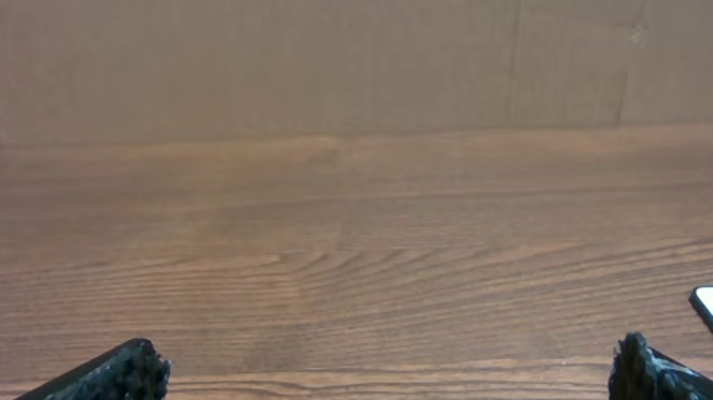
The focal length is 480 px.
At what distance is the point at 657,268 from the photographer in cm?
35.4

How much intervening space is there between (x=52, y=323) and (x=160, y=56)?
0.342 metres

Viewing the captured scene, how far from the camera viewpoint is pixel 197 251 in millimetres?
423

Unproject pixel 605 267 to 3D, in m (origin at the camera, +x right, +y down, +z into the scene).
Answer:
(0.196, 0.053, 0.361)

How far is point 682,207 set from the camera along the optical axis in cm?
42.1

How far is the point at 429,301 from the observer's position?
34.6 centimetres

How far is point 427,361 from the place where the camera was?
0.985 feet

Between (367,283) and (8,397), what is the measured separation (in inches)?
9.30

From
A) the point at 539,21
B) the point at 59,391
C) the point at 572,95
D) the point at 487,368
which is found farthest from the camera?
the point at 572,95

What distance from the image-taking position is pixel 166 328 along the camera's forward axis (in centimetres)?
34.5

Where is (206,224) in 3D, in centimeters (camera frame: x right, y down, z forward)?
(-14.0, 2.3, 45.9)

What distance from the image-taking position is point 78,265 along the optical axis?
42.1cm

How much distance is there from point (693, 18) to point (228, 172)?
0.575 meters

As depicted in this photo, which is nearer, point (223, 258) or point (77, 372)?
point (77, 372)

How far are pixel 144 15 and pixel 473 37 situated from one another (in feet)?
1.250

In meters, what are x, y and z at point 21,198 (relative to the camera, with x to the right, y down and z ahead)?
(-0.357, -0.002, 0.535)

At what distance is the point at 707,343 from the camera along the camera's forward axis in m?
0.289

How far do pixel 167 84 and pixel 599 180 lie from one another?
1.681ft

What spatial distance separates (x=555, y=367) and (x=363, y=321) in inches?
5.08

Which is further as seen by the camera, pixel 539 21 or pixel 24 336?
pixel 539 21

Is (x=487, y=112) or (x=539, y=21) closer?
(x=539, y=21)

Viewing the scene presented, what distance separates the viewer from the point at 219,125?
0.624 metres

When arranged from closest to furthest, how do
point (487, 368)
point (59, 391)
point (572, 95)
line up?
point (59, 391), point (487, 368), point (572, 95)
